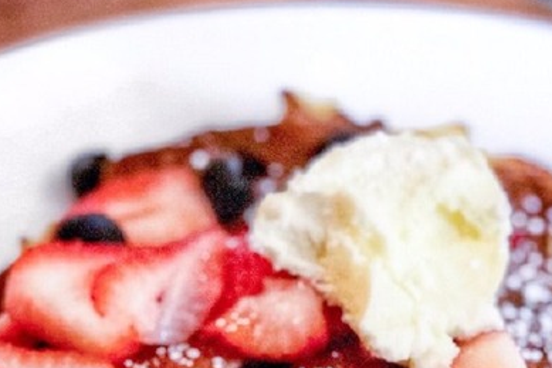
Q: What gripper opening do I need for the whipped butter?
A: 0.044 meters
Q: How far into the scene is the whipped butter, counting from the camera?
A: 0.294 meters
